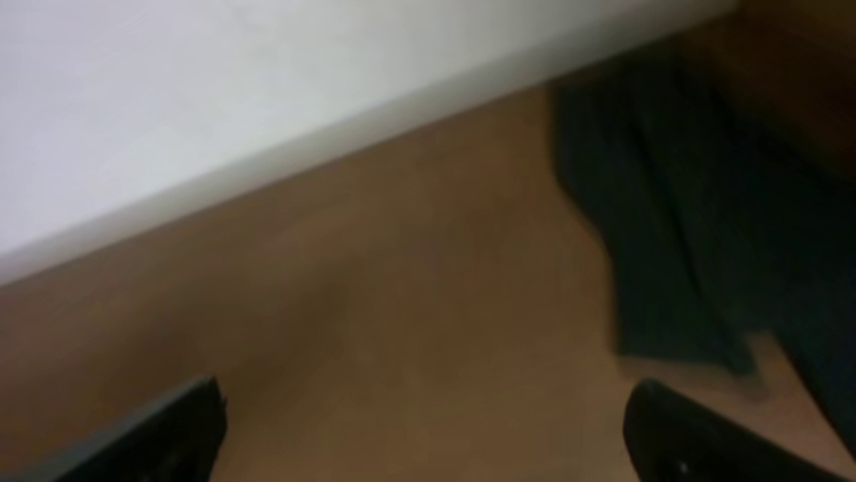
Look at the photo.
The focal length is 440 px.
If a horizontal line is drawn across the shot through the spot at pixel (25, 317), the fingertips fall below it.
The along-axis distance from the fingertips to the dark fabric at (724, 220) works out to 276 mm.
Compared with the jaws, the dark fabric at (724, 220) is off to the right.
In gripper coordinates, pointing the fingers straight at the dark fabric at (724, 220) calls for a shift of 258 mm right and 68 mm down.
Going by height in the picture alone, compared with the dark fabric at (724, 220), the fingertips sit lower.
